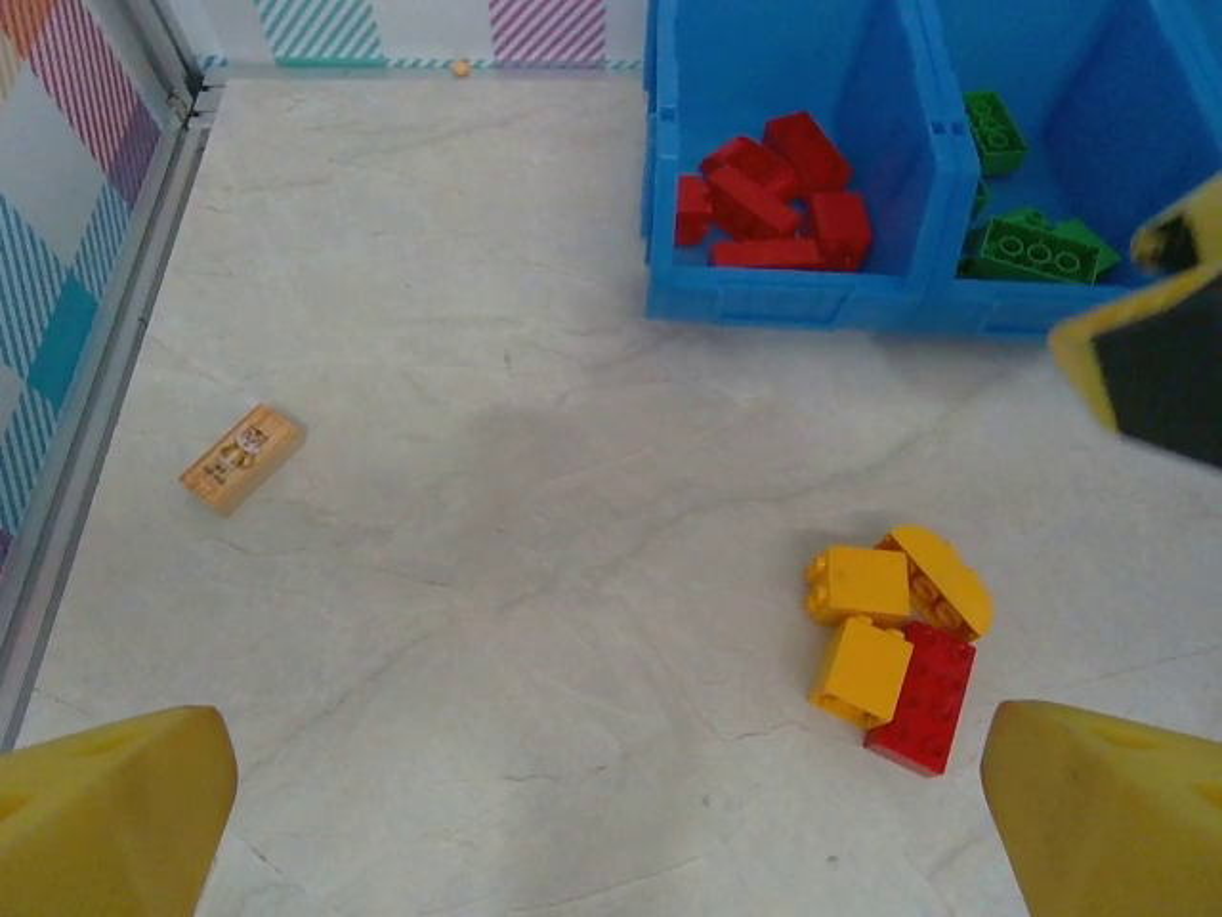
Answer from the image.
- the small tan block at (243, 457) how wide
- 3.2 centimeters
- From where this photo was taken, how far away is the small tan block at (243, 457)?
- 40.1 centimeters
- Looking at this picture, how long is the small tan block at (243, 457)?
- 6.3 centimeters
